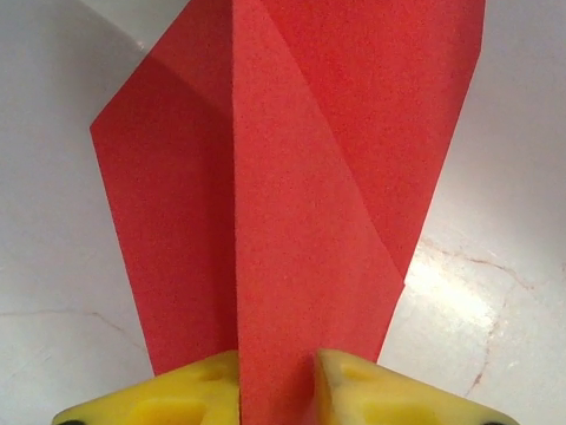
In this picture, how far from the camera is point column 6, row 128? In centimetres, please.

roughly 12.2 centimetres

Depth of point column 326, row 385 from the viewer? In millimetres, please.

roughly 79 millimetres

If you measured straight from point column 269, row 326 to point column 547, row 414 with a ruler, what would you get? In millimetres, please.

roughly 100 millimetres

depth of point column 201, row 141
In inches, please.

roughly 5.3 inches

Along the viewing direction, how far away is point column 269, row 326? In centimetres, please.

roughly 7.9 centimetres

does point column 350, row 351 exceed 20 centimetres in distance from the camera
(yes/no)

no

